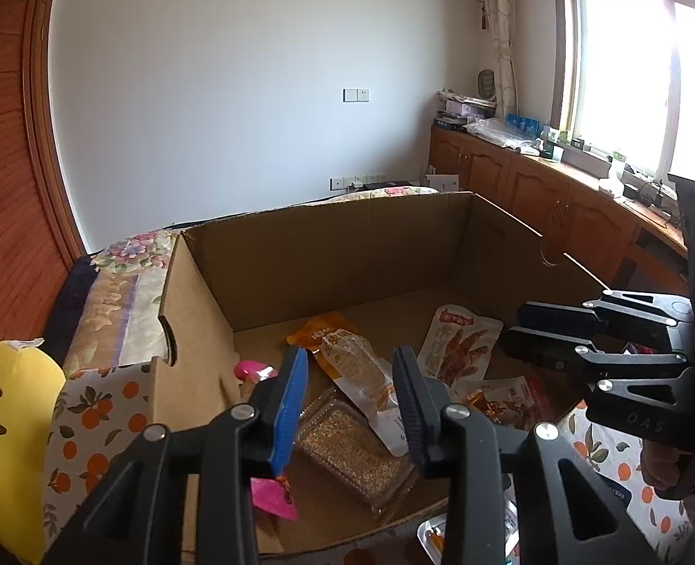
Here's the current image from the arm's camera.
Less than 9 cm from the camera: is that where the spot at [561, 400] is?
=> Nope
Estimate how far from the lens the spot at [173, 73] is. [centimetres] Roughly is fine.
=> 118 cm or so.
What is the depth separation between the spot at [430, 287] and the spot at [483, 73], the farther of the two? [centimetres] Roughly is fine.
=> The spot at [483, 73] sits 132 cm further back.
Can you tell me whether the spot at [486, 402] or the spot at [271, 200] is closer to the camera?
=> The spot at [486, 402] is closer.
Say the depth of the spot at [361, 141]. [centimetres] Roughly is fine.
=> 186 cm, roughly.
